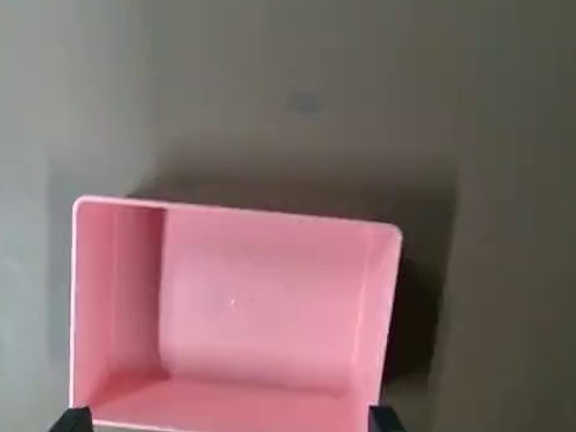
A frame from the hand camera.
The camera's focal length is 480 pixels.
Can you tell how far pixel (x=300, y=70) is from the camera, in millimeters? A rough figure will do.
About 542 millimeters
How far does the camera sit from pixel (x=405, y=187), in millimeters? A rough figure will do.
About 557 millimeters
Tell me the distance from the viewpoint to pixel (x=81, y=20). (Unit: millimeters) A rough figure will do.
About 533 millimeters
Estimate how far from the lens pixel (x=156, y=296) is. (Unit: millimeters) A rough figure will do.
About 564 millimeters
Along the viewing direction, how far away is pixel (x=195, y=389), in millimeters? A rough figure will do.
About 554 millimeters
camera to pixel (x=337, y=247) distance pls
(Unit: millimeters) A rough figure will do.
About 561 millimeters
